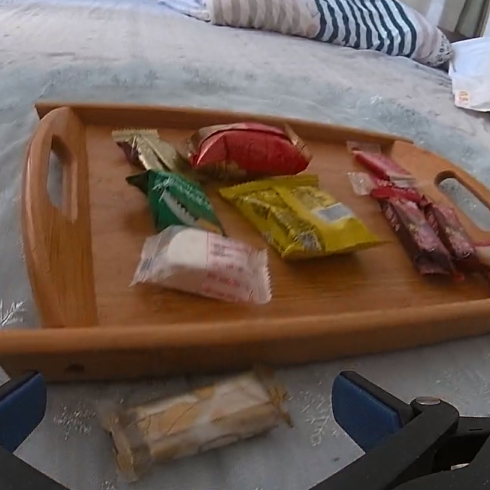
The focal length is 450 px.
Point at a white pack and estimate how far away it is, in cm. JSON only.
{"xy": [200, 263], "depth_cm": 20.2}
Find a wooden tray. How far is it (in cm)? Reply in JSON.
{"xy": [267, 334], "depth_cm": 17.7}
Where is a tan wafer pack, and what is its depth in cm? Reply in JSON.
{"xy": [195, 424], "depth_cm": 15.2}
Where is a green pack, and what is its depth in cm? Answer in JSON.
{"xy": [179, 196], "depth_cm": 23.5}
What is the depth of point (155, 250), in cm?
21.6
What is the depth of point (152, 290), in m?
0.212
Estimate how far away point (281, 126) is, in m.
0.385
